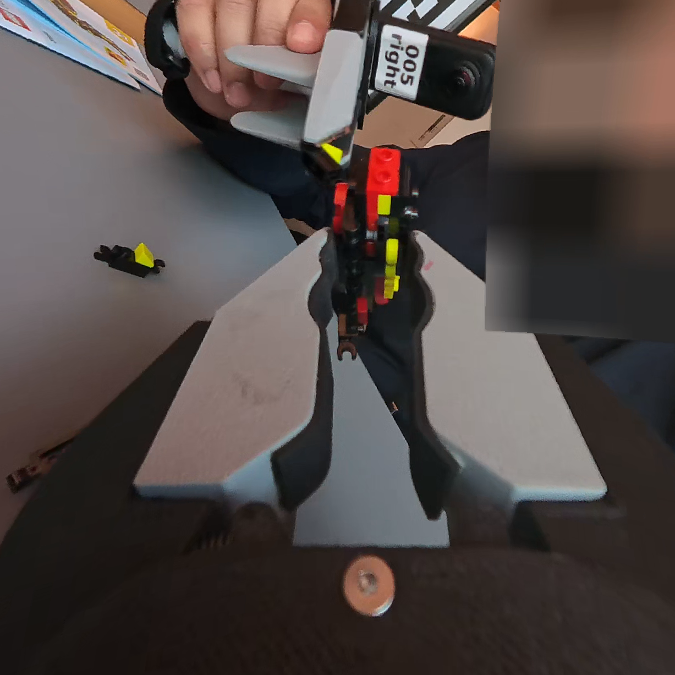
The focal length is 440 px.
Work out how far point column 201, row 297 is from the camera's viewpoint. Measure in cm. Answer in a sentence.
Point column 201, row 297 sits about 23.2 centimetres away.
Which is farther out, point column 370, row 124 or point column 15, row 442? Answer in a sentence.
My answer is point column 370, row 124.
Estimate the distance between the camera and point column 60, row 210. Measure in cm. Tell me briefly.
19.7 centimetres.
Can you tell how far point column 92, row 341 is from the camera in cm? Tell me briefly.
16.9 centimetres or so.
Let me know the depth of point column 414, row 476. Measure in cm. Tell me briefly.
Close to 25.5 centimetres.
I'd like to know the distance between point column 60, row 210 and point column 370, row 124. Measure in cm. Answer in a sentence.
It's about 495.0 centimetres.
